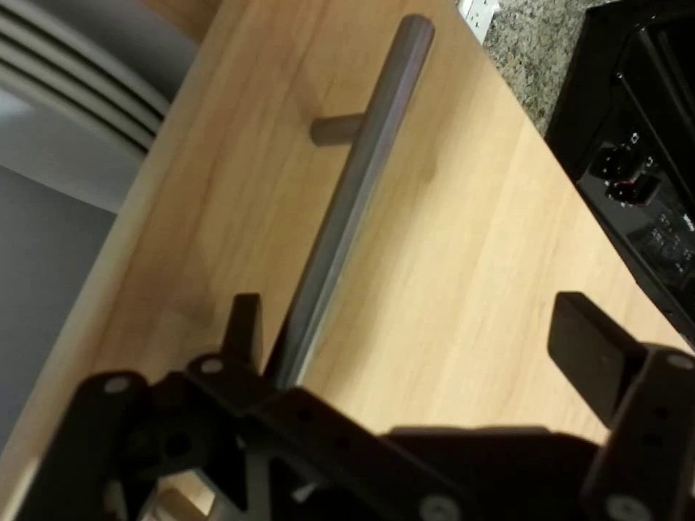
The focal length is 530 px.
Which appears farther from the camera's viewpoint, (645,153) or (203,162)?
(645,153)

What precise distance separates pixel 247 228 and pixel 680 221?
1.123 meters

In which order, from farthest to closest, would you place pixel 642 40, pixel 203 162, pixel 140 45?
pixel 642 40
pixel 140 45
pixel 203 162

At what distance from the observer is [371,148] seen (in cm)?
15.4

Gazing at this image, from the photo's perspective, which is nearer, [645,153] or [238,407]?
[238,407]

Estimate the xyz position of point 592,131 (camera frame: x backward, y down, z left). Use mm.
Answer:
(-853, -201, -378)

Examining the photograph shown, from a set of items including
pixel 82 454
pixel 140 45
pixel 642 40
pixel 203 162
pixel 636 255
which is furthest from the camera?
pixel 636 255

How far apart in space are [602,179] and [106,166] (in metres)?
0.800

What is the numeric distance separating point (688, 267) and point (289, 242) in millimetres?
1213

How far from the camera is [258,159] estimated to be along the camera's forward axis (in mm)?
174

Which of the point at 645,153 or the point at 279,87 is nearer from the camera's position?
the point at 279,87

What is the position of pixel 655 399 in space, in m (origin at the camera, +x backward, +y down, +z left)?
(-0.101, 0.025, -0.056)

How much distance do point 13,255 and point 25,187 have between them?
0.052 metres

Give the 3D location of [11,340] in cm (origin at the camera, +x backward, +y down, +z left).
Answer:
(-39.5, 6.2, 26.1)

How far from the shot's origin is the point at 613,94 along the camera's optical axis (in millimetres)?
854

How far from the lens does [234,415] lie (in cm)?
9.6

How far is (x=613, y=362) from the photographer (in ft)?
0.438

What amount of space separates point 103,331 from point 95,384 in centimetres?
4.6

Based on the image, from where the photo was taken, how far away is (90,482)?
79 millimetres

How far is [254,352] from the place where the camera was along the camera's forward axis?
12.8 centimetres

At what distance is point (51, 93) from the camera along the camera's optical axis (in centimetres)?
19.0

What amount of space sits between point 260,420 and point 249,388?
0.016m

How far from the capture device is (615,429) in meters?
0.092
